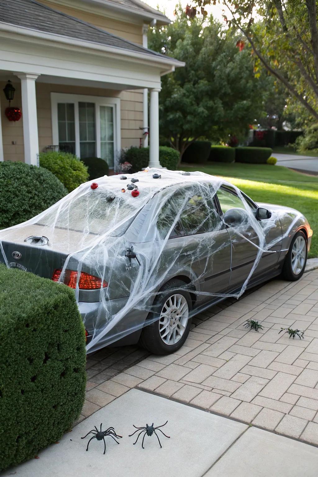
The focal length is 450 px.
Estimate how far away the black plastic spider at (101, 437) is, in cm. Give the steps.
Endpoints: (86, 451), (113, 428)
True span ~ 24.9 cm
Span in the image = sqrt((113 - 86)**2 + (451 - 428)**2) = 35 px
Distance from the camera = focal length * true span / span in the image = 450 * 24.9 / 35 = 320.1 cm
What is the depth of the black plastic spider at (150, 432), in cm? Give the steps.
Endpoints: (133, 443), (169, 438)
True span ~ 25.3 cm
Span in the image = sqrt((169 - 133)**2 + (443 - 438)**2) = 36 px
Distance from the camera = focal length * true span / span in the image = 450 * 25.3 / 36 = 316.2 cm
